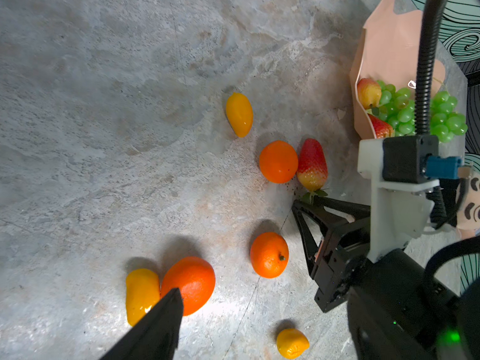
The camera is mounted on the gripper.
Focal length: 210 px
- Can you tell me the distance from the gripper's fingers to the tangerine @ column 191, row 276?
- around 9.6 cm
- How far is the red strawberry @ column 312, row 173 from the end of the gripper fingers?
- around 16.2 cm
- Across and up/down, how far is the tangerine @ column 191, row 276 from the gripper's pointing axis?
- left: 5.8 cm, down: 5.4 cm
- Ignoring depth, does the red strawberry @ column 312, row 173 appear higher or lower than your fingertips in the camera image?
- higher
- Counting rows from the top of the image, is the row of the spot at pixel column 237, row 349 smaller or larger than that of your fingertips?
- larger
